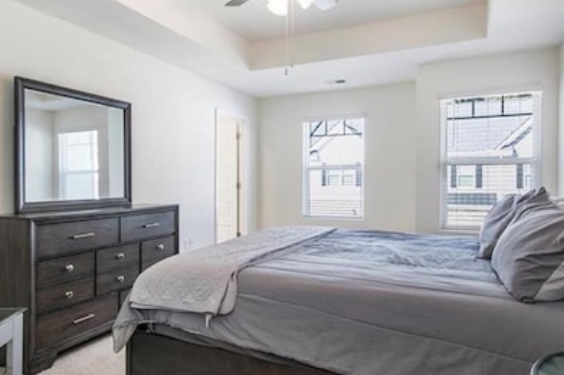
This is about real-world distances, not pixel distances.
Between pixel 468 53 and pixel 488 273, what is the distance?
3.16 m

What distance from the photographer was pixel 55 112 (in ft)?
9.75

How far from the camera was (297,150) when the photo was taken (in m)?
6.19

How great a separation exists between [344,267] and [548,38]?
11.1 ft

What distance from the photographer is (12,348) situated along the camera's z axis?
2041mm

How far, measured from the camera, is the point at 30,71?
2876 millimetres

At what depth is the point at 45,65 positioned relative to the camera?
2.99 metres

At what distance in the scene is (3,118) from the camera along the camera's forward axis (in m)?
2.69

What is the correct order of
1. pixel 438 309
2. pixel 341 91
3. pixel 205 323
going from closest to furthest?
1. pixel 438 309
2. pixel 205 323
3. pixel 341 91

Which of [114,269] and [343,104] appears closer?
[114,269]

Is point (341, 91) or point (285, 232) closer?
point (285, 232)

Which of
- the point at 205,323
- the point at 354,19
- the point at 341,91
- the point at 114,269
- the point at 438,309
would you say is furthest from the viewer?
the point at 341,91

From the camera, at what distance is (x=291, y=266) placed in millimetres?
1935

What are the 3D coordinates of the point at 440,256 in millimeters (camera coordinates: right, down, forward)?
(867, 381, 2362)

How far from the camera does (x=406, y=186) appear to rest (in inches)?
219

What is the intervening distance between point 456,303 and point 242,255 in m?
1.02

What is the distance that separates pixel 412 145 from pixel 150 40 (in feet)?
11.5

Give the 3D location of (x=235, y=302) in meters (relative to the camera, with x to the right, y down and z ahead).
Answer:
(-0.21, 0.50, 1.77)

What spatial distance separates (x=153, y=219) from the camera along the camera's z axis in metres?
3.32

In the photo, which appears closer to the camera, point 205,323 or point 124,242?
point 205,323

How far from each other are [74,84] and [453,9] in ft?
11.3

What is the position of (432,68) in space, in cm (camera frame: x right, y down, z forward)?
(162, -131, 465)

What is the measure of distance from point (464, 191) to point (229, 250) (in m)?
3.28
